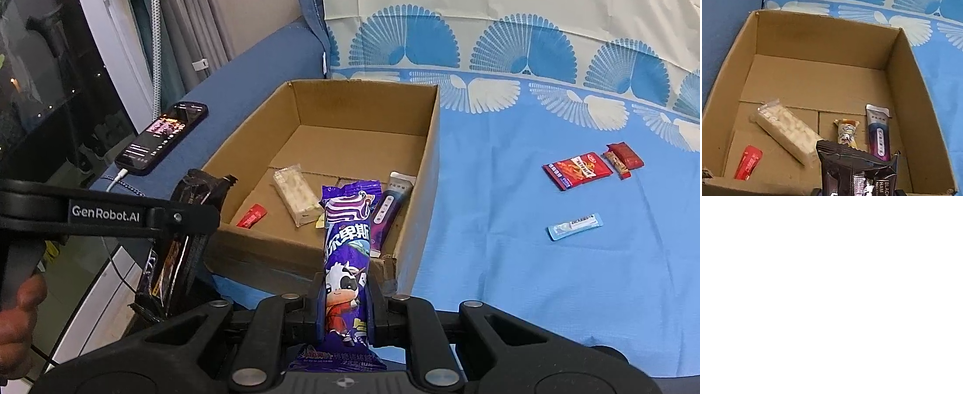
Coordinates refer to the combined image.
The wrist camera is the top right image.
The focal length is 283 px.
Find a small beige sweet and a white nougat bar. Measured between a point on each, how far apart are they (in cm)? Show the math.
Small beige sweet: pixel (846, 132), depth ≈ 41.5 cm
White nougat bar: pixel (788, 132), depth ≈ 38.5 cm
Difference across the image ≈ 8.1 cm
Depth difference = 41.5 - 38.5 = 3.0 cm
Distance = √(difference across the image² + depth difference²) = √(8.1² + 3.0²) = 8.6 cm
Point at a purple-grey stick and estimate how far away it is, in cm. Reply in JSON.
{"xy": [878, 132], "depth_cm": 44.3}
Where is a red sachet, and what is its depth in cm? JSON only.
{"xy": [748, 162], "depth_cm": 36.1}
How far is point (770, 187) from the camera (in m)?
0.25
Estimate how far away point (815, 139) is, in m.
0.39
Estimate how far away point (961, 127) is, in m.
0.56
